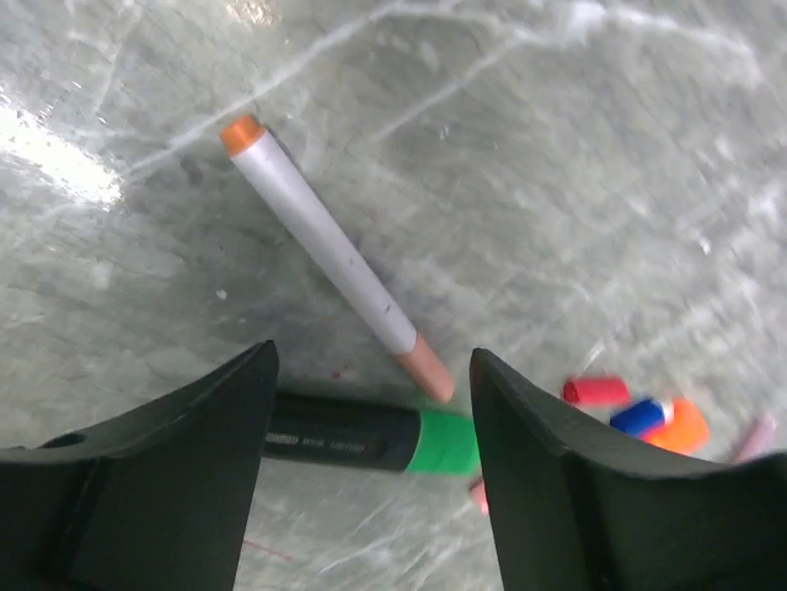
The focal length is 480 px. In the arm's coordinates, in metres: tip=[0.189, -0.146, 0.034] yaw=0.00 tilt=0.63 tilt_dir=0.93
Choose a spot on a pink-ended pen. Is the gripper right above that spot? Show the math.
Pink-ended pen: pixel (255, 150)
Where the gripper would land: (346, 321)
Gap right in the image ≈ -0.027 m
Gap up in the image ≈ 0.061 m
Image right, in the arm's axes = (cos(yaw), sin(yaw)) = (cos(0.00), sin(0.00)) = (1.000, 0.000)
Image up, in the arm's axes = (-sin(yaw), cos(yaw)) = (0.000, 1.000)
Move = gap right * image right + gap up * image up = -0.027 * (1.000, 0.000) + 0.061 * (0.000, 1.000) = (-0.027, 0.061) m
Target = tip + move = (0.189, -0.146) + (-0.027, 0.061) = (0.162, -0.085) m
Length of the move = sqrt((-0.027)^2 + 0.061^2) = 0.067 m
Lined up (within 0.02 m)? 0.067 >= 0.02, so no
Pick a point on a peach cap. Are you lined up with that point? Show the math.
Peach cap: pixel (427, 369)
Where the gripper would land: (346, 321)
Gap right in the image ≈ 0.028 m
Gap up in the image ≈ -0.020 m
Image right, in the arm's axes = (cos(yaw), sin(yaw)) = (cos(0.00), sin(0.00)) = (1.000, 0.000)
Image up, in the arm's axes = (-sin(yaw), cos(yaw)) = (0.000, 1.000)
Move = gap right * image right + gap up * image up = 0.028 * (1.000, 0.000) + (-0.020) * (0.000, 1.000) = (0.028, -0.020) m
Target = tip + move = (0.189, -0.146) + (0.028, -0.020) = (0.217, -0.166) m
Length of the move = sqrt(0.028^2 + (-0.020)^2) = 0.034 m
Lined up (within 0.02 m)? 0.034 >= 0.02, so no
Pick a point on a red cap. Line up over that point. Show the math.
Red cap: pixel (605, 390)
Where the gripper would land: (346, 321)
Gap right in the image ≈ 0.117 m
Gap up in the image ≈ -0.049 m
Image right, in the arm's axes = (cos(yaw), sin(yaw)) = (cos(0.00), sin(0.00)) = (1.000, 0.000)
Image up, in the arm's axes = (-sin(yaw), cos(yaw)) = (0.000, 1.000)
Move = gap right * image right + gap up * image up = 0.117 * (1.000, 0.000) + (-0.049) * (0.000, 1.000) = (0.117, -0.049) m
Target = tip + move = (0.189, -0.146) + (0.117, -0.049) = (0.306, -0.195) m
Length of the move = sqrt(0.117^2 + (-0.049)^2) = 0.127 m
Lined up to begin with (within 0.02 m)? 0.127 >= 0.02, so no
